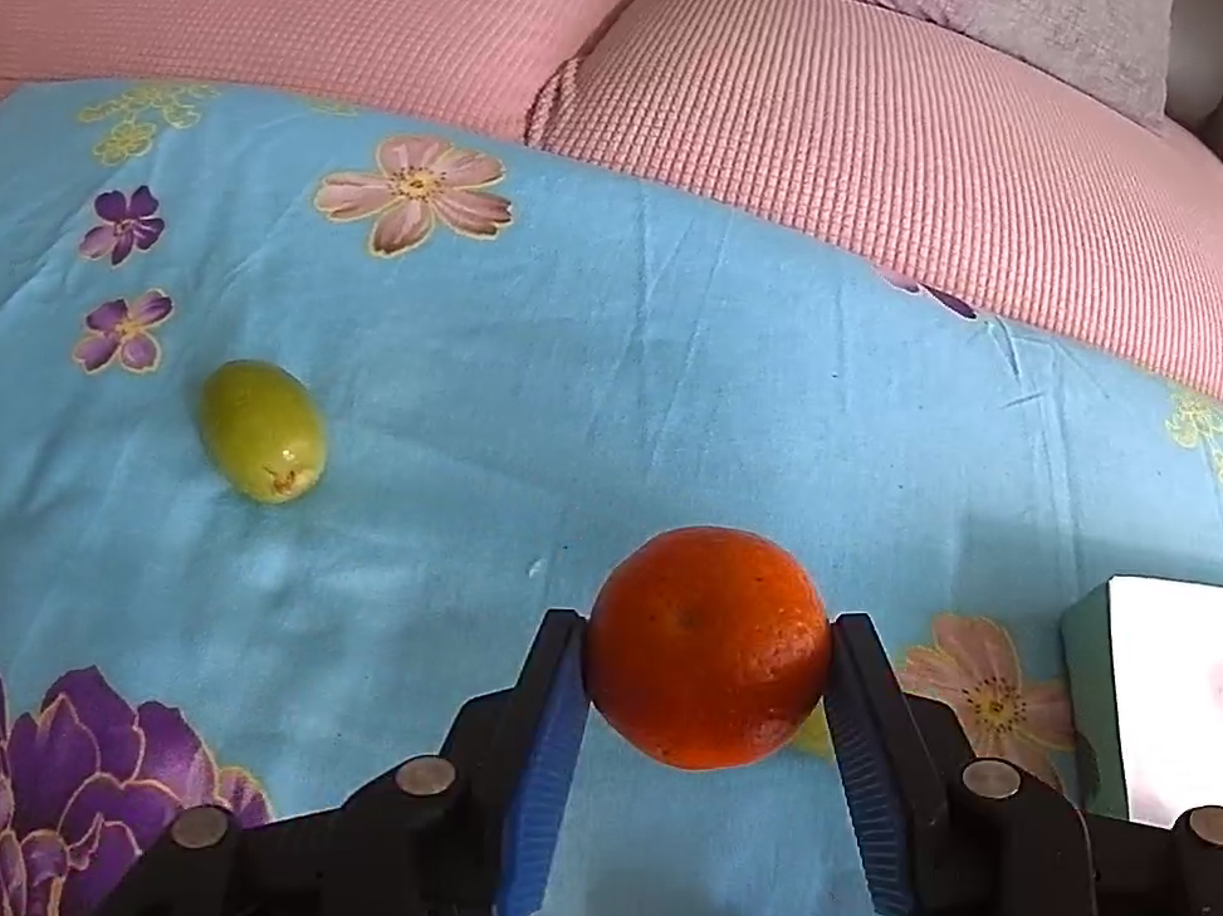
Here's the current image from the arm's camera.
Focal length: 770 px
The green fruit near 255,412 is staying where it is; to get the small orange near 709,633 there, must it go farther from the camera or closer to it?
farther

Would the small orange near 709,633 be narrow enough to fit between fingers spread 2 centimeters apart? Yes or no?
no

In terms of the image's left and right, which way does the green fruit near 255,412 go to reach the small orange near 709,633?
right

